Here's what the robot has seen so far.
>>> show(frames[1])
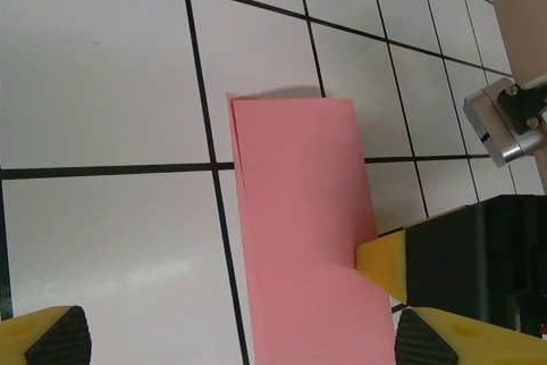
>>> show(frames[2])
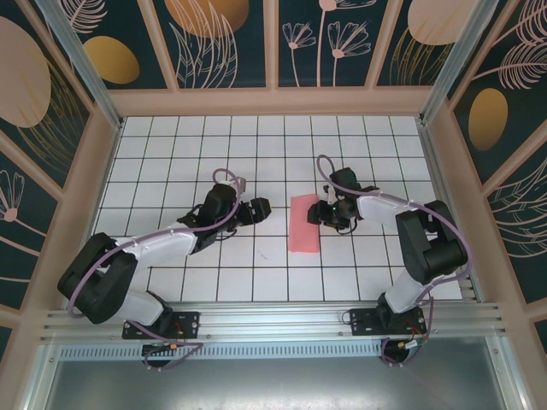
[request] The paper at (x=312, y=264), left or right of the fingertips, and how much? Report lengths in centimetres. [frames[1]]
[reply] Just about 4.1 cm right.
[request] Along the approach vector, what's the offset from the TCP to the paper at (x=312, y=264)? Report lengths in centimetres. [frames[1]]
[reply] Approx. 13.2 cm.
